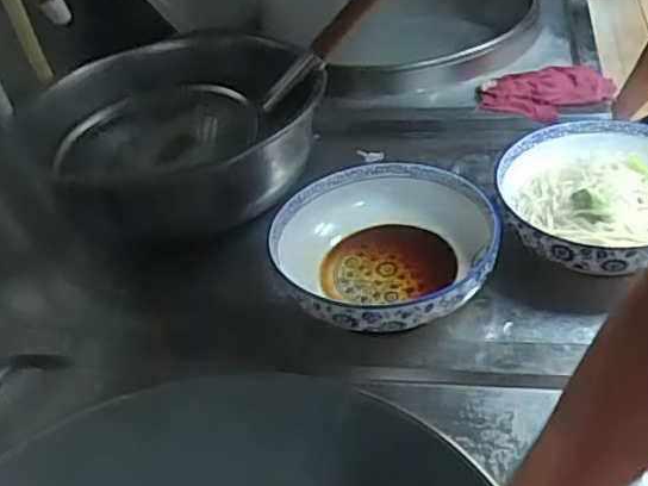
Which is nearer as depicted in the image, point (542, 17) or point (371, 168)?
point (371, 168)

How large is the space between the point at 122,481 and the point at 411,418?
0.841 ft

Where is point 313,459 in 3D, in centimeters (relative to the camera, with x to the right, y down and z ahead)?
(-0.8, 18.5, 58.5)

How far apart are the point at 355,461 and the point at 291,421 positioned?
65mm

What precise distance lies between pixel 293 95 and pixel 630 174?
0.404 m

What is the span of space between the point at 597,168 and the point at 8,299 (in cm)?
69.2

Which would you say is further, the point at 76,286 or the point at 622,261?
the point at 76,286

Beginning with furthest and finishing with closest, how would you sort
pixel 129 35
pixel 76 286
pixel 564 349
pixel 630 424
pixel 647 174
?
pixel 129 35, pixel 76 286, pixel 647 174, pixel 564 349, pixel 630 424

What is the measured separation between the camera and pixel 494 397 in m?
0.582

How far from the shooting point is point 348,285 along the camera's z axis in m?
0.700

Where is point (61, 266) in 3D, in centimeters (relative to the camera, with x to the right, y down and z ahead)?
(-31.6, 2.8, 85.9)

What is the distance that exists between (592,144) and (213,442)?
52.1cm

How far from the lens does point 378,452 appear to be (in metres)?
0.562

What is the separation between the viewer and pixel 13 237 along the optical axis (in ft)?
2.814

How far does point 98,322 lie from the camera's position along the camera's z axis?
2.488 feet

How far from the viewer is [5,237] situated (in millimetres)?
855

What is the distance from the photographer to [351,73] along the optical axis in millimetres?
1015

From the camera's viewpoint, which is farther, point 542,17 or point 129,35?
point 542,17

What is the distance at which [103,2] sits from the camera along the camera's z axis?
0.915 meters

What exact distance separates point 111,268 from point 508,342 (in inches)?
18.39

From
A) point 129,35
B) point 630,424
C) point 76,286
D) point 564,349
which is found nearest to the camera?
point 630,424

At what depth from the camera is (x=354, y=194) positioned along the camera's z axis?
2.455 feet

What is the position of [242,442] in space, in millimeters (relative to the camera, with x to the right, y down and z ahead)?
(-70, 174, 604)
